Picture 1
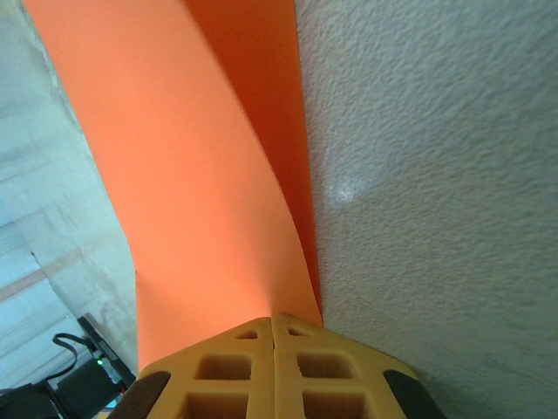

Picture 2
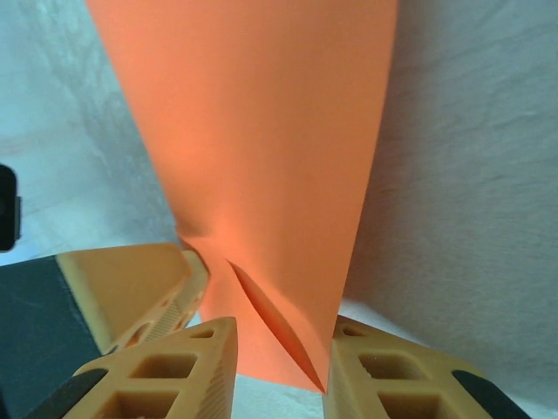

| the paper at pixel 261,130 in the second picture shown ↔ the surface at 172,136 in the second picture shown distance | 4.5 centimetres |
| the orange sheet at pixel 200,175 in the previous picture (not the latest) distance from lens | 8.0 centimetres |
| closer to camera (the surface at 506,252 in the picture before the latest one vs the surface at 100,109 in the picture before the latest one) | The surface at 506,252 in the picture before the latest one |
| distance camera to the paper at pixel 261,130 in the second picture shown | 8.9 centimetres |
